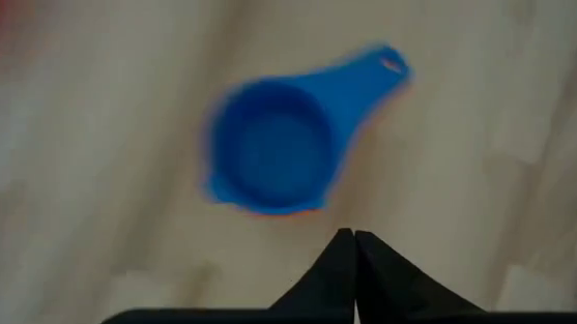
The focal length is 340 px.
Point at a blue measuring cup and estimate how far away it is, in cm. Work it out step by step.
Pixel: (287, 120)
Endpoints: (245, 84), (345, 150)
Span in the image = √((345 - 245)² + (150 - 84)²) = 120 px
Actual span ≈ 6.9 cm
Depth = focal length × actual span / span in the image = 340 × 6.9 / 120 = 19.6 cm
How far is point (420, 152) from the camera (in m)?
0.262
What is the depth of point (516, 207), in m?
0.264
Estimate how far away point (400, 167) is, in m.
0.260
